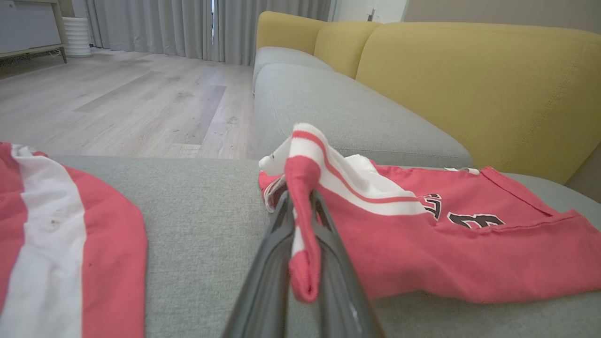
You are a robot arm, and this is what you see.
camera range to the yellow backrest at pixel column 470, row 84: 27 in.
3D distance between the surface at column 134, row 241 and the yellow backrest at pixel column 470, row 84: 35 in.
the surface at column 291, row 102 distance to camera: 26 in.
